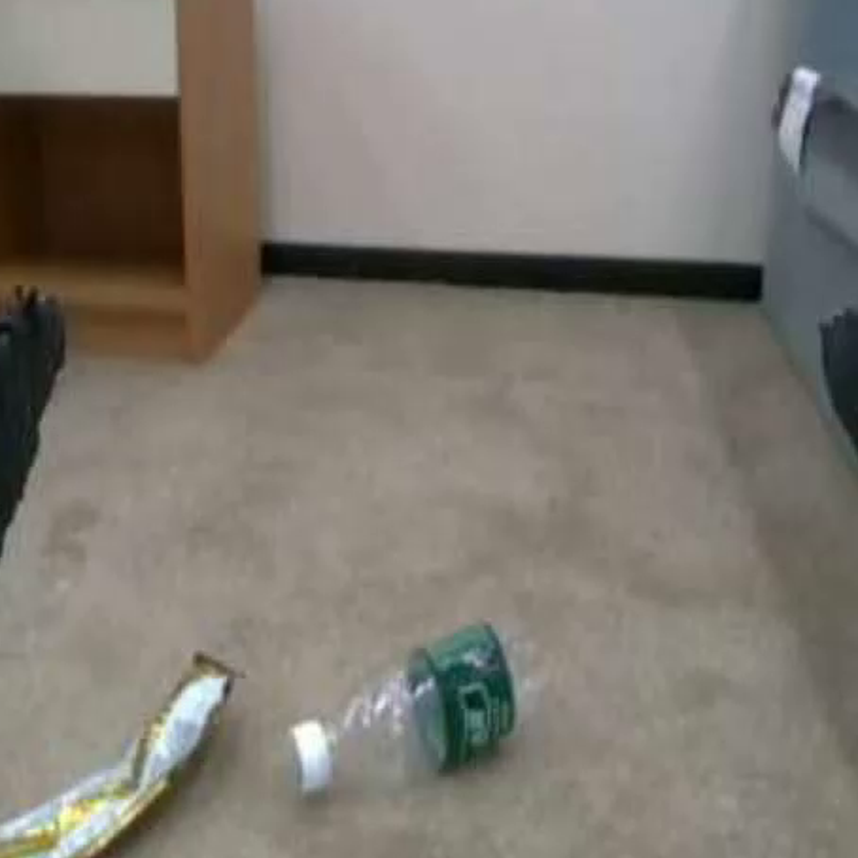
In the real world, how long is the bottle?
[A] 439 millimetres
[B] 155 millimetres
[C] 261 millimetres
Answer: B
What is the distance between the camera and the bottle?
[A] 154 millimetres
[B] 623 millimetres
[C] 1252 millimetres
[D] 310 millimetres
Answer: B
